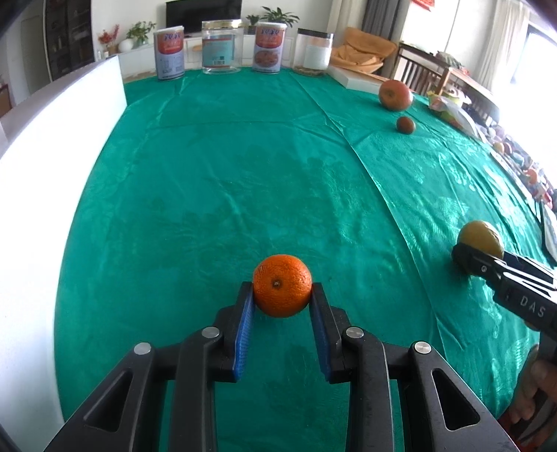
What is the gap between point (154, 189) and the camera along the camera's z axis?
17.6 cm

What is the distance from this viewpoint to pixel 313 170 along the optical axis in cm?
21.1

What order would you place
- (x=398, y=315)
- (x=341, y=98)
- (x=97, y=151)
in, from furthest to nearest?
(x=341, y=98) > (x=97, y=151) > (x=398, y=315)

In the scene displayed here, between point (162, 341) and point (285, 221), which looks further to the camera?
point (285, 221)

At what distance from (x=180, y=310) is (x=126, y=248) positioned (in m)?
0.065

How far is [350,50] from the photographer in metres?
1.659

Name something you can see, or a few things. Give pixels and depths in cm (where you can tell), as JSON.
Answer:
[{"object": "white board", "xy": [53, 126]}, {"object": "green tablecloth", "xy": [227, 177], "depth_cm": 19.3}]

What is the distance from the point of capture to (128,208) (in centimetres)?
16.0

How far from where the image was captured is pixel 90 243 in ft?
0.445

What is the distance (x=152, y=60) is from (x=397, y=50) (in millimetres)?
2653

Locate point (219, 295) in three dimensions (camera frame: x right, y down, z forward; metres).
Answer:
(-0.035, 0.042, 0.130)

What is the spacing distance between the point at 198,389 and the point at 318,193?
17.2 centimetres

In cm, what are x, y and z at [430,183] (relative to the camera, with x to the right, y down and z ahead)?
(18.6, -5.3, 23.2)

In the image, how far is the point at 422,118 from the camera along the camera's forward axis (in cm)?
39.3

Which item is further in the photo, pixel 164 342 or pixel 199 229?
pixel 199 229

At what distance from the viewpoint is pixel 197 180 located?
0.612ft

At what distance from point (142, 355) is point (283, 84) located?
1.457ft

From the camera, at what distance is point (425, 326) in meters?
0.126
